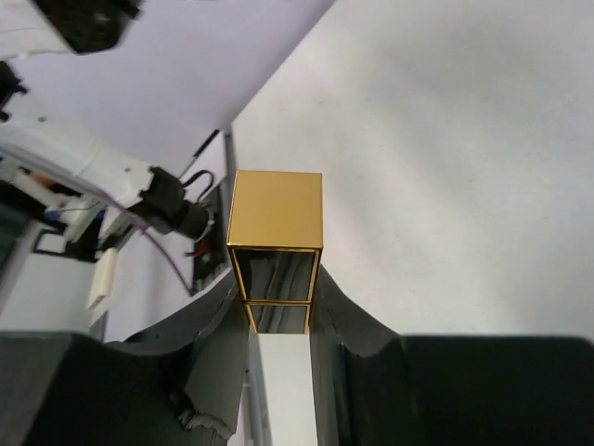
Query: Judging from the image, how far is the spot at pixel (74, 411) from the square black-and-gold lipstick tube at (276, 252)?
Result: About 5.9 centimetres.
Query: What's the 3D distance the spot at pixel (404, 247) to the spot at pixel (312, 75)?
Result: About 41.2 centimetres.
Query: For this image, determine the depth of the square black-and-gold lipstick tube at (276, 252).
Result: About 9.0 centimetres.
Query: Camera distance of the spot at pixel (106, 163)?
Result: About 51.9 centimetres.
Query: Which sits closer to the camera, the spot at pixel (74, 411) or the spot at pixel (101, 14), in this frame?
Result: The spot at pixel (74, 411).
